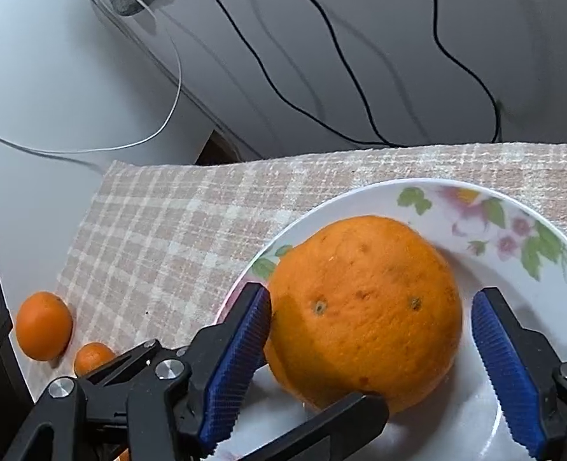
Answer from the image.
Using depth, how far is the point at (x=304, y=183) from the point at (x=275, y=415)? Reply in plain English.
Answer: The vector from the point at (x=304, y=183) to the point at (x=275, y=415) has a length of 6 inches.
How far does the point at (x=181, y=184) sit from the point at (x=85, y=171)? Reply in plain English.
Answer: The Euclidean distance from the point at (x=85, y=171) to the point at (x=181, y=184) measures 9 inches.
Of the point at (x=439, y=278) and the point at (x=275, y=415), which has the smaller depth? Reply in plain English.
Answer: Of the point at (x=439, y=278) and the point at (x=275, y=415), the lower depth value goes to the point at (x=439, y=278).
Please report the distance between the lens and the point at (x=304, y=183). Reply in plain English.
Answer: The range from the camera to the point at (x=304, y=183) is 10 inches.
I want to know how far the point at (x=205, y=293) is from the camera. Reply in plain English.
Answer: In camera coordinates, the point at (x=205, y=293) has a depth of 10 inches.
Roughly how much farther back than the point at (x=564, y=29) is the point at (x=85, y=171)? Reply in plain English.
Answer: From the camera, the point at (x=85, y=171) is more distant than the point at (x=564, y=29) by 10 inches.
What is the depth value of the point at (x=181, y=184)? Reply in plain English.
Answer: The z-distance from the camera to the point at (x=181, y=184) is 14 inches.
